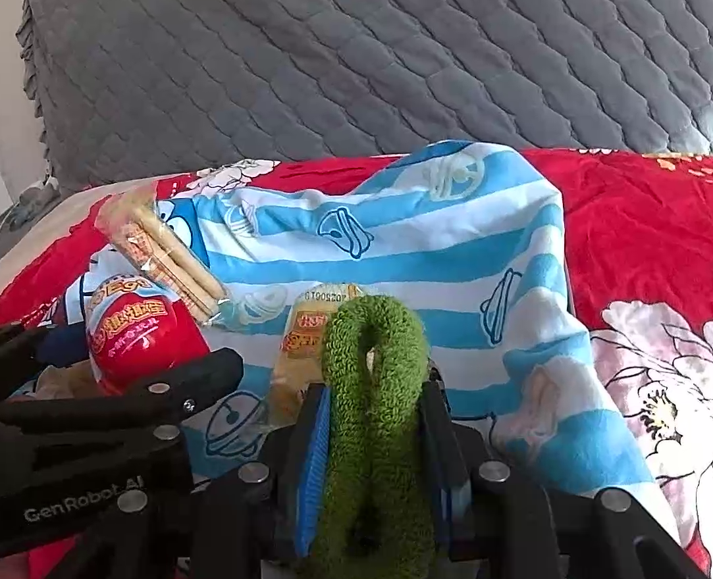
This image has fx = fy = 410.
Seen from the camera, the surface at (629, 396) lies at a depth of 14.0 cm.
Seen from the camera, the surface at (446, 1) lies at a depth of 35.7 cm.
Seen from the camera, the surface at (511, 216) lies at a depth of 20.2 cm.
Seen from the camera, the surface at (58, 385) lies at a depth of 17.4 cm.
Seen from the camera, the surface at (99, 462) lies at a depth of 7.9 cm.
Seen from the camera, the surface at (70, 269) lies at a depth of 34.1 cm.
